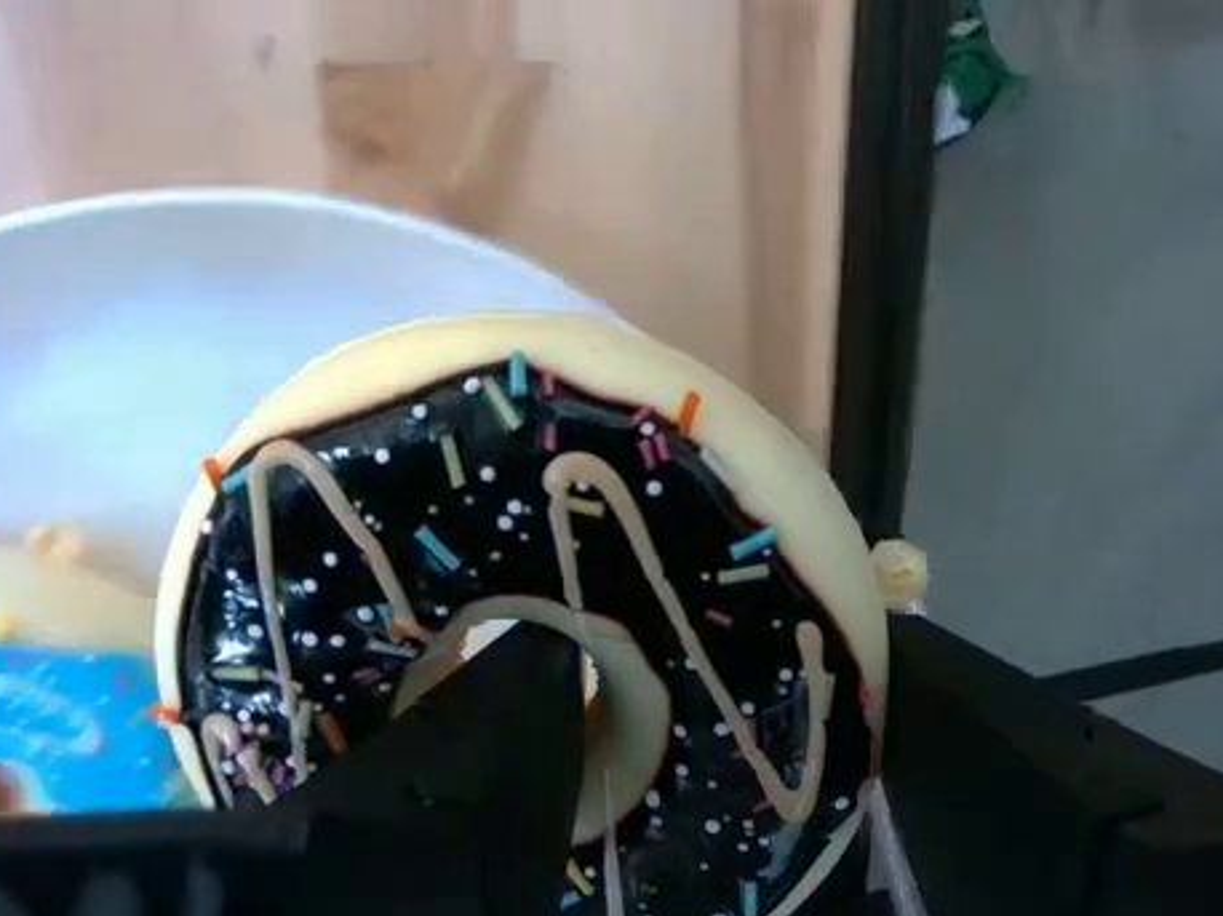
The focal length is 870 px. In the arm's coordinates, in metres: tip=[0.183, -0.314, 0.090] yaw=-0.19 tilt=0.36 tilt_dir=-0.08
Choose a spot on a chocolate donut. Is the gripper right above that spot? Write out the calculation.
Chocolate donut: at (503, 503)
Going straight down, the gripper lands at: (736, 639)
Offset right in the picture: about -0.031 m
Offset up in the picture: about 0.026 m
Picture right, in the arm's axes = (cos(yaw), sin(yaw)) = (cos(-0.19), sin(-0.19)) = (0.982, -0.189)
Picture up, in the arm's axes = (-sin(yaw), cos(yaw)) = (0.189, 0.982)
Move = offset right * picture right + offset up * picture up = -0.031 * (0.982, -0.189) + 0.026 * (0.189, 0.982) = (-0.026, 0.031) m
New position = tip + move = (0.183, -0.314) + (-0.026, 0.031) = (0.157, -0.283) m
Distance to move = sqrt((-0.026)^2 + 0.031^2) = 0.040 m
Lined up (within 0.02 m)? 0.040 >= 0.02, so no
